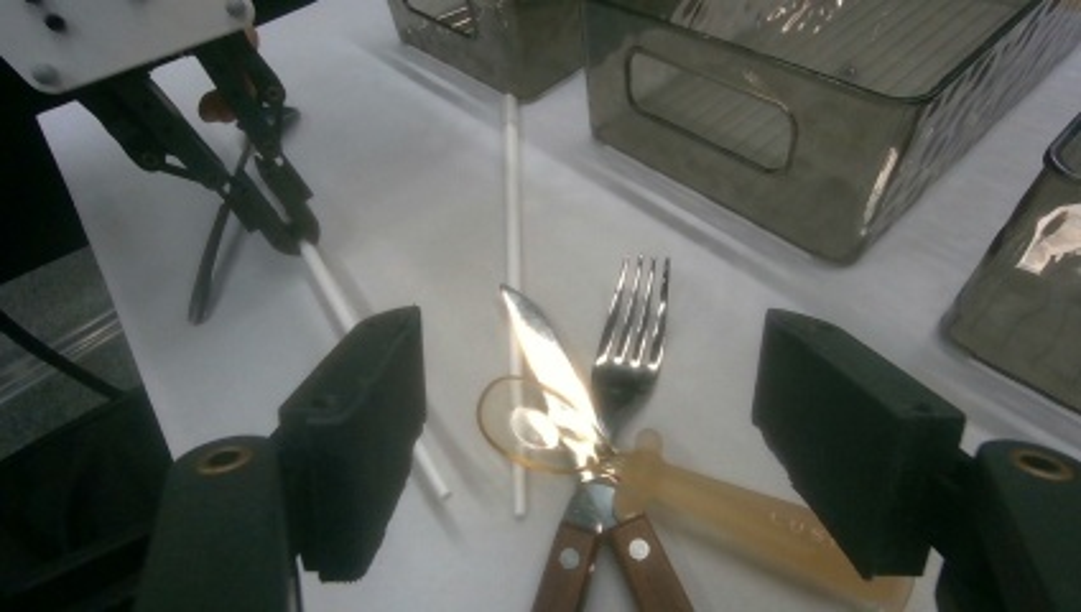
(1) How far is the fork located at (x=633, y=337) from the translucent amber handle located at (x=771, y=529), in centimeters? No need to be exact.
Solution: 8
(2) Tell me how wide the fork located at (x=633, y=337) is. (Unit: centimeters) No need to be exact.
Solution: 2
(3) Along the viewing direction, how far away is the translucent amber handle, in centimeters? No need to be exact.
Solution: 15
